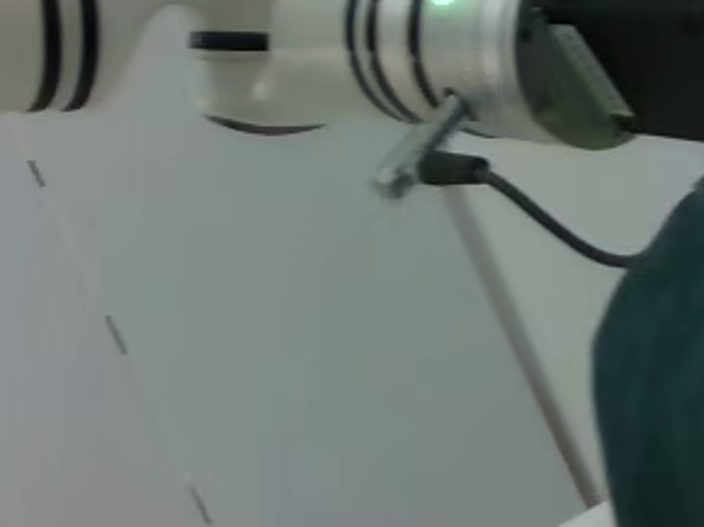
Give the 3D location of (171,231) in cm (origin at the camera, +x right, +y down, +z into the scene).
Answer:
(-15.6, -2.7, 128.4)

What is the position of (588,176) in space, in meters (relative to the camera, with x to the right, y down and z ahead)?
(0.173, -0.064, 1.069)

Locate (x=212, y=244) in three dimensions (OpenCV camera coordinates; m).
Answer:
(-0.121, -0.017, 1.290)

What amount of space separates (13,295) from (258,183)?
22.9cm

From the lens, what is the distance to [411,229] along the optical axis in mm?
1322

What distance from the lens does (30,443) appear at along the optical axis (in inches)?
49.43

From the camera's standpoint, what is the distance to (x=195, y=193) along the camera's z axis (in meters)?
1.29

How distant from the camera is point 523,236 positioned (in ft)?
4.15

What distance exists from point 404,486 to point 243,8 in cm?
89.6

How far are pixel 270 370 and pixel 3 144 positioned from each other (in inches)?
11.61

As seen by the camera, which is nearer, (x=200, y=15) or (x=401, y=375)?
(x=200, y=15)

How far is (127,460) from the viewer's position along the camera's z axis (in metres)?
1.27

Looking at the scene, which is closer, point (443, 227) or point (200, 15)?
point (200, 15)

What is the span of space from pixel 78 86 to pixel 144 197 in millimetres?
830

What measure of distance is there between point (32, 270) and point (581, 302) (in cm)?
46.3

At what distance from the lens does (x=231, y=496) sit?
1.28 metres

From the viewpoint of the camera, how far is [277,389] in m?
1.29

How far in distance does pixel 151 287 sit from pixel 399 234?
224mm

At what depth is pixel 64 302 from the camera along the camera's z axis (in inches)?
49.80

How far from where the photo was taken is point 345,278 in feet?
4.30
